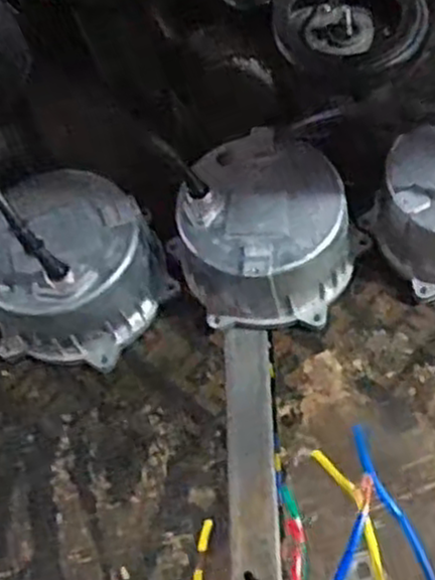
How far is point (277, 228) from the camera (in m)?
0.575
